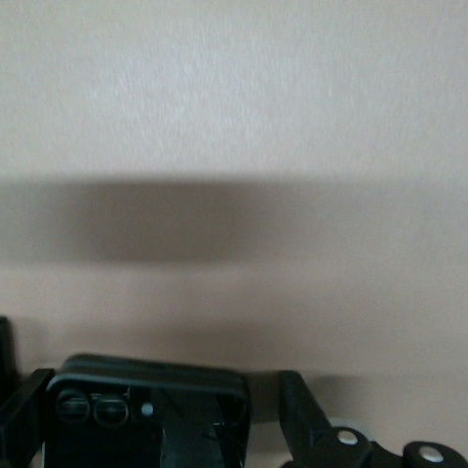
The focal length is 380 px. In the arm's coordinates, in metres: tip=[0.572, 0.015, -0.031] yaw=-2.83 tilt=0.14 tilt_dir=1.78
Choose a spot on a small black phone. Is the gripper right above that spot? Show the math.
Small black phone: pixel (149, 414)
Going straight down, the gripper lands at: (167, 381)
Gap right in the image ≈ -0.003 m
Gap up in the image ≈ 0.010 m (as if seen from straight overhead; perspective puts the point's pixel below the landing spot)
Image right, in the arm's axes = (cos(yaw), sin(yaw)) = (cos(-2.83), sin(-2.83)) = (-0.952, -0.307)
Image up, in the arm's axes = (-sin(yaw), cos(yaw)) = (0.307, -0.952)
Move = gap right · image right + gap up · image up = -0.003 · (-0.952, -0.307) + 0.010 · (0.307, -0.952) = (0.006, -0.009) m
New position = tip + move = (0.572, 0.015) + (0.006, -0.009) = (0.578, 0.006) m
Distance to move = √(0.006² + (-0.009)²) = 0.011 m
Lined up (within 0.02 m)? 0.011 < 0.02, so yes
